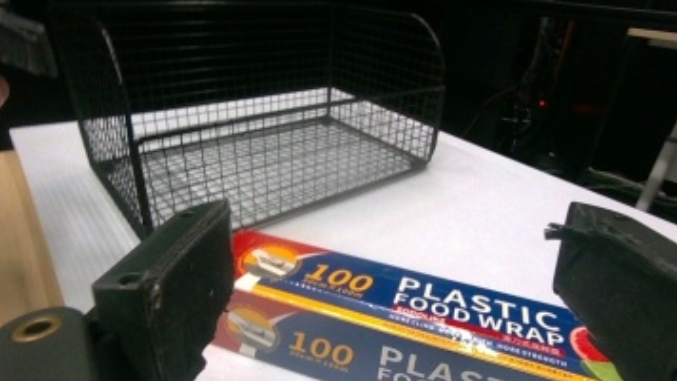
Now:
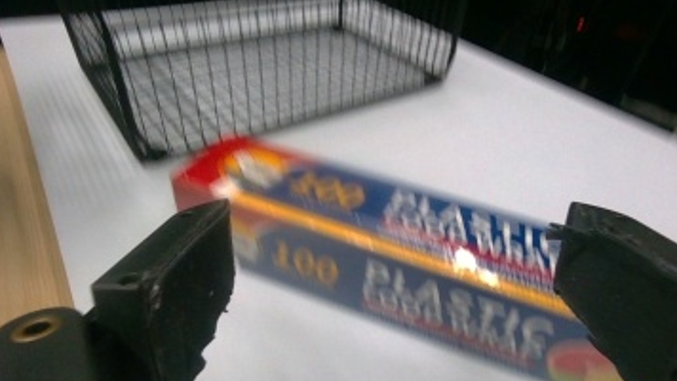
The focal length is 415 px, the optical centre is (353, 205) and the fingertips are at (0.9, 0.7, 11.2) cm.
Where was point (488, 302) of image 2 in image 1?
[496, 376]
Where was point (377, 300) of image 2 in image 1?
[391, 380]
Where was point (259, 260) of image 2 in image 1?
[275, 345]
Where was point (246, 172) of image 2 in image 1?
[262, 263]
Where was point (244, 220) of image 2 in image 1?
[261, 309]
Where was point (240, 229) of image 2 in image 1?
[258, 320]
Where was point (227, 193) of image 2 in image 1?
[245, 282]
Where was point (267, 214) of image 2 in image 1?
[282, 301]
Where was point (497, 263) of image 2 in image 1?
[500, 339]
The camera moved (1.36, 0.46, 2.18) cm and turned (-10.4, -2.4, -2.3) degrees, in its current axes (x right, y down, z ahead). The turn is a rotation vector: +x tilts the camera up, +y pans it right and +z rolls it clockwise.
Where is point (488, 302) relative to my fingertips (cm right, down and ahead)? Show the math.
Same point in image 1: (496, 376)
Lens distortion: small
Corrected for the turn = (496, 376) rotated by (10.4, 2.4, 2.3) degrees = (502, 301)
Disparity in x = 502 − 488 = 14 px
Pixels from centre = 502 − 353 = 149 px
Depth = (focal length × move right − pixels from centre × move ahead) / disparity = (415 × 1.36 − 149 × 2.18) / 14 = (564.4 − 324.82) / 14 = 239.58 / 14 = 17.1 cm
Right of the camera = (x − centre x) × depth / focal length = (488 − 353) × 17.1 / 415 = 5.6 cm
Down from the camera = (y − centre y) × depth / focal length = (302 − 205) × 17.1 / 415 = 4.0 cm
From the fingertips = (right, down, depth) − fingertips = (5.6, 4.0, 17.1) − (0.9, 0.7, 11.2) = (4.7, 3.3, 5.9) cm
Between the fingers? no
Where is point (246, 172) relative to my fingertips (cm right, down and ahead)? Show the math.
Same point in image 1: (262, 263)
Lens distortion: small
Corrected for the turn = (262, 263) rotated by (10.4, 2.4, 2.3) degrees = (280, 184)
Disparity in x = 280 − 246 = 34 px
Pixels from centre = 280 − 353 = -73 px
Depth = (focal length × move right − pixels from centre × move ahead) / disparity = (415 × 1.36 − (-73) × 2.18) / 34 = (564.4 − (-159.14)) / 34 = 723.54 / 34 = 21.3 cm
Right of the camera = (x − centre x) × depth / focal length = (246 − 353) × 21.3 / 415 = -5.5 cm
Down from the camera = (y − centre y) × depth / focal length = (172 − 205) × 21.3 / 415 = -1.7 cm
From the fingertips = (right, down, depth) − fingertips = (-5.5, -1.7, 21.3) − (0.9, 0.7, 11.2) = (-6.4, -2.4, 10.1) cm
Between the fingers? no
